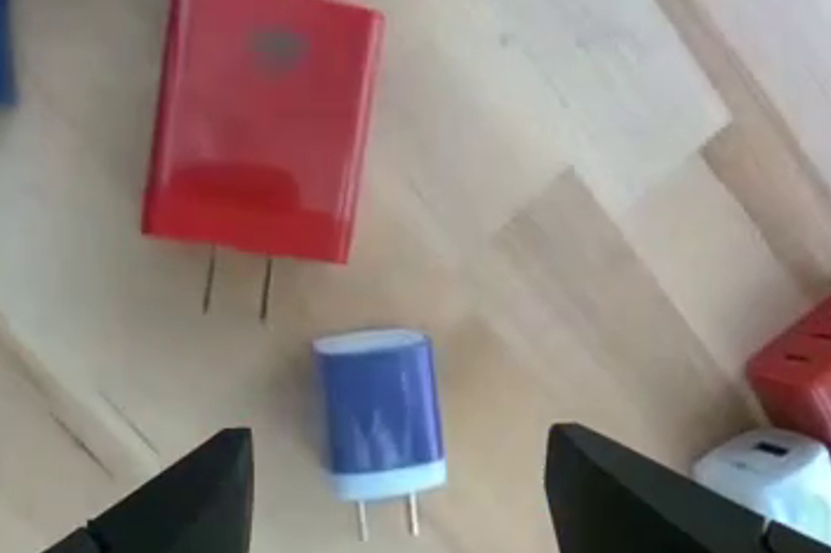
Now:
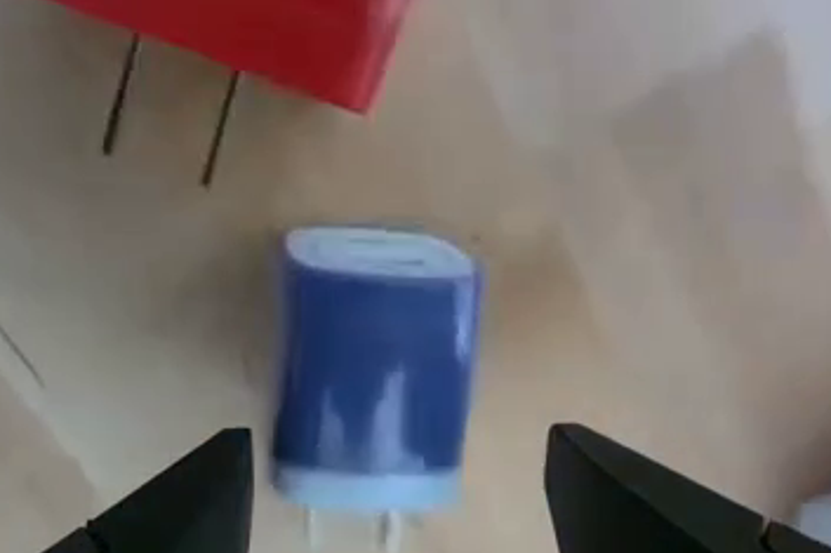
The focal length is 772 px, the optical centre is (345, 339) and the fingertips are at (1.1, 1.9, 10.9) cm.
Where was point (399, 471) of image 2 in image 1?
[402, 466]
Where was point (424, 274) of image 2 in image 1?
[396, 345]
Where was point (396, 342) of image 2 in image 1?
[388, 387]
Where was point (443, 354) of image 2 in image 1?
[417, 389]
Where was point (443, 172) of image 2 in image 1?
[398, 289]
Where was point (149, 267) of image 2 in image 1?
[234, 377]
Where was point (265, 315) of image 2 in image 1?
[308, 391]
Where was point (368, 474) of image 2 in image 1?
[385, 471]
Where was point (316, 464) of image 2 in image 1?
[356, 471]
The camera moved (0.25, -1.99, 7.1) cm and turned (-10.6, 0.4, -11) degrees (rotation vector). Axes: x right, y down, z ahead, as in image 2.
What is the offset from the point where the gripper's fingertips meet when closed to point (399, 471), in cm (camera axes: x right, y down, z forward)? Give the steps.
In image 1: (402, 466)
Lens distortion: small
With the camera's turn undone = (402, 466) rotated by (10.6, -0.4, 11) degrees = (384, 331)
Parallax in y = 331 - 471 = -140 px
Pixels from centre = 331 - 339 = -8 px
Depth = (focal length × move down - pixels from centre × move ahead) / parallax = (772 × (-1.99) - (-8) × 7.1) / (-140) = (-1536.28 - (-56.8)) / (-140) = -1479.48 / (-140) = 10.6 cm
Right of the camera = (x - centre x) × depth / focal length = (399 - 345) × 10.6 / 772 = 0.7 cm
Down from the camera = (y - centre y) × depth / focal length = (471 - 339) × 10.6 / 772 = 1.8 cm
From the fingertips = (right, down, depth) - fingertips = (0.7, 1.8, 10.6) - (1.1, 1.9, 10.9) = (-0.4, -0.1, -0.3) cm
If I closed now, would that point be between the fingertips? yes
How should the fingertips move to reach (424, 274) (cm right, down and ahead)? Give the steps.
In image 1: (396, 345)
Lens distortion: small
With the camera's turn undone = (396, 345) rotated by (10.6, -0.4, 11) degrees = (403, 211)
Parallax in y = 211 - 274 = -63 px
Pixels from centre = 211 - 339 = -128 px
Depth = (focal length × move down - pixels from centre × move ahead) / parallax = (772 × (-1.99) - (-128) × 7.1) / (-63) = (-1536.28 - (-908.8)) / (-63) = -627.48 / (-63) = 10.0 cm
Right of the camera = (x - centre x) × depth / focal length = (424 - 345) × 10.0 / 772 = 1.0 cm
Down from the camera = (y - centre y) × depth / focal length = (274 - 339) × 10.0 / 772 = -0.8 cm
From the fingertips = (right, down, depth) - fingertips = (1.0, -0.8, 10.0) - (1.1, 1.9, 10.9) = (-0.1, -2.7, -0.9) cm
If I closed now, would that point be between the fingertips? no
